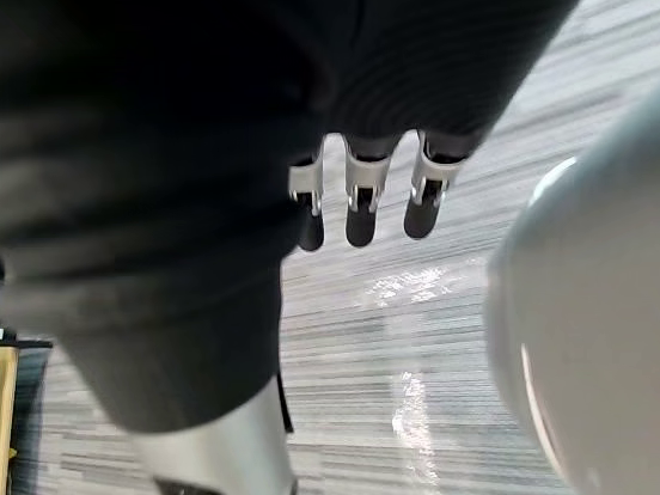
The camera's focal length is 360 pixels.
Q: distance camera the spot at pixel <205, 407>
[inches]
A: Close to 2.3 inches.
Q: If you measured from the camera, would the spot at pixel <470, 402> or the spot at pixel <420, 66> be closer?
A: The spot at pixel <420, 66> is the nearer one.
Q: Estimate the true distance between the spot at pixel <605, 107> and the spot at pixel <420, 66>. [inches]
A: 23.7 inches or so.
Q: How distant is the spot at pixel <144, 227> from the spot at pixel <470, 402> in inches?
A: About 22.3 inches apart.
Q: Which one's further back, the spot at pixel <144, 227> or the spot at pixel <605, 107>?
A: the spot at pixel <605, 107>
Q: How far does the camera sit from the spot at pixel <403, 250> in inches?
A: I'd say 24.5 inches.
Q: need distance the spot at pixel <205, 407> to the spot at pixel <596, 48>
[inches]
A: Around 28.0 inches, point to point.
